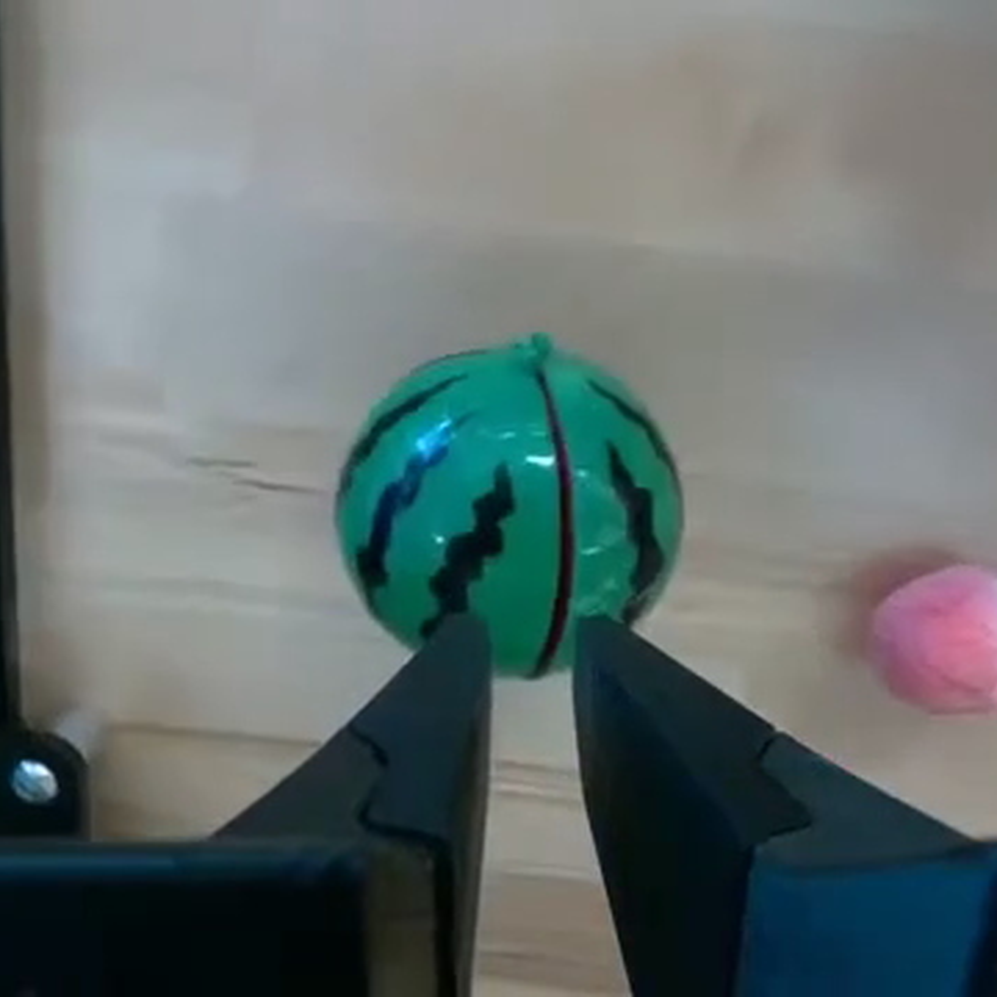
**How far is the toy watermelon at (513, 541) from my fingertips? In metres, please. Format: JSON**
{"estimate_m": 0.034}

